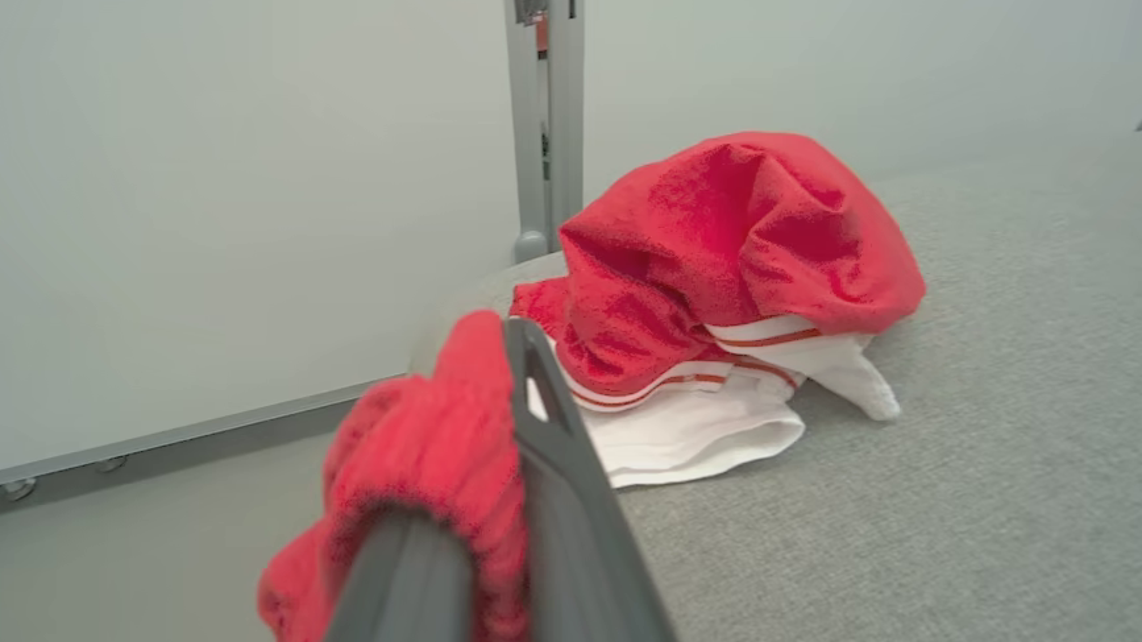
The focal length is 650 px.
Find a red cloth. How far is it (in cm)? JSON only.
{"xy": [673, 265], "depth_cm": 27.7}
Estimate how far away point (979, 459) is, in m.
0.25
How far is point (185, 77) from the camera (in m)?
0.58
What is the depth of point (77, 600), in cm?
64.9
